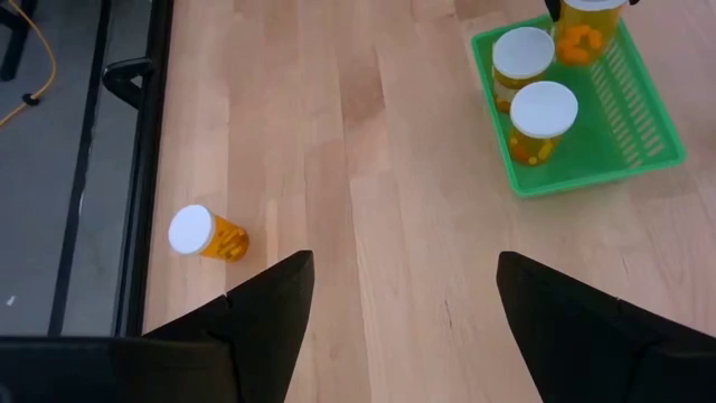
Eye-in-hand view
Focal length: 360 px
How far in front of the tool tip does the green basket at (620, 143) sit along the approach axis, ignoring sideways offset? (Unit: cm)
20.9
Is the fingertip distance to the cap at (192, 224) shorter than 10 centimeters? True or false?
false
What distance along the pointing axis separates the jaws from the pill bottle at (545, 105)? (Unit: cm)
18.3
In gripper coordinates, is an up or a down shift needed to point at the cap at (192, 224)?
down
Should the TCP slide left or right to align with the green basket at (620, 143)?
right
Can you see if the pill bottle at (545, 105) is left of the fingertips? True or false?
false
